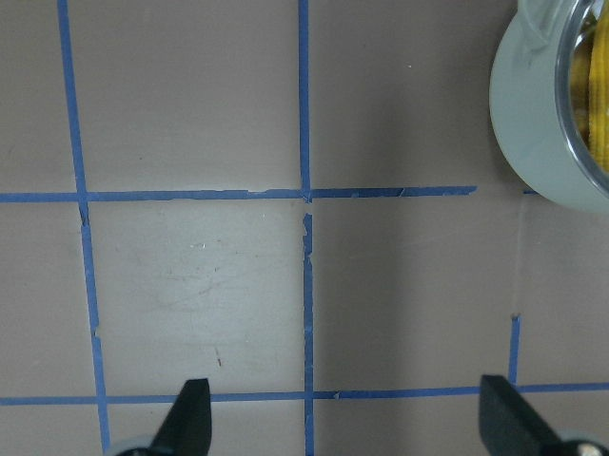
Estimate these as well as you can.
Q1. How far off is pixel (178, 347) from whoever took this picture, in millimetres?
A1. Approximately 502 millimeters.

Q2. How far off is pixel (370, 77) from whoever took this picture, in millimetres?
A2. Approximately 455 millimeters.

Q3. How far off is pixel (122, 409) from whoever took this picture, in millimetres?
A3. Approximately 514 millimeters.

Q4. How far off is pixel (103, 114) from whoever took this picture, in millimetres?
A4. Approximately 455 millimeters.

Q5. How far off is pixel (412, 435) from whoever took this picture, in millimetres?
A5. Approximately 530 millimeters.

